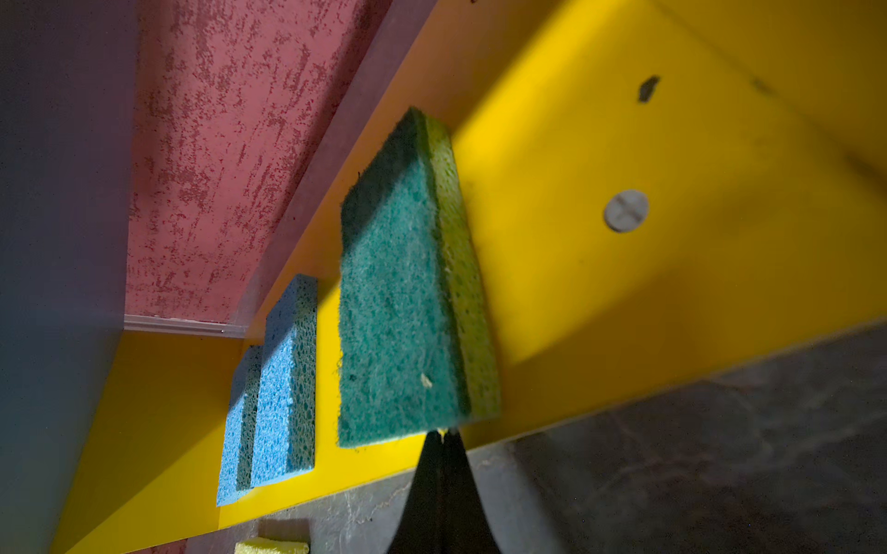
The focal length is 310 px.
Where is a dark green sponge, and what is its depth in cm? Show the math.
Location: (398, 297)
Edge pixels: (419, 110), (419, 434)
Size in pixels = 434 - 110 = 324 px
Actual size ~ 11.1 cm
Depth = focal length * actual size / size in pixels = 310 * 11.1 / 324 = 10.6 cm
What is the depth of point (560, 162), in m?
0.088
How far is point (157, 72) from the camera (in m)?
0.299
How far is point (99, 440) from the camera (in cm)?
30.4
